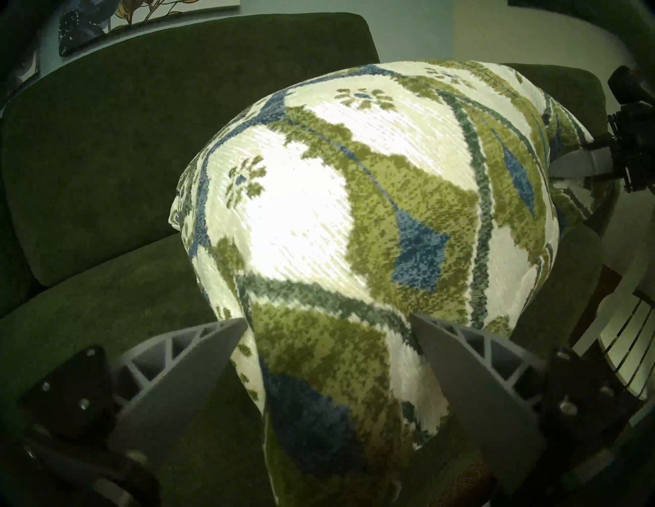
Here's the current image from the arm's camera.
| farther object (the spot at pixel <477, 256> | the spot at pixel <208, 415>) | the spot at pixel <208, 415> |
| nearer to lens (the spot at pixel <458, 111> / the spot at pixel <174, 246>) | the spot at pixel <458, 111> |
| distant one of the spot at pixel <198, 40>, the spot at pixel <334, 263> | the spot at pixel <198, 40> |
